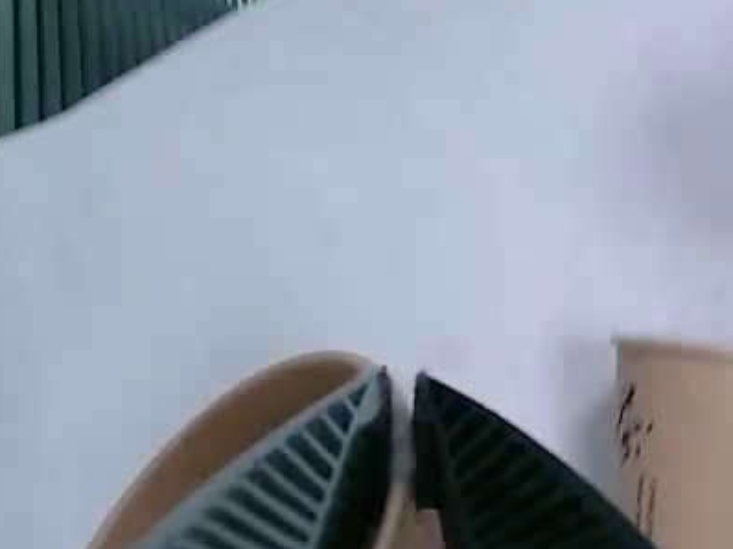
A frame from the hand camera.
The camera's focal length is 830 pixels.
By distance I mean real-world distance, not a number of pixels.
Please give distance of pixel (579, 192) from pixel (500, 406).
=> 105 mm
What's the distance from my viewpoint to pixel (500, 406)?
=> 373 mm
Estimate, in the real 3D scene, the distance from pixel (533, 21) to pixel (535, 544).
=> 360 mm
Looking at this photo, what's the depth of pixel (614, 15)?
=> 387 mm
Range to pixel (579, 192)?
=> 377 mm
Between pixel (533, 21) and pixel (30, 223), which is at greater depth?
=> Pixel (30, 223)
Please identify which of pixel (647, 290) and pixel (535, 544) is nearest the camera.
=> Pixel (535, 544)
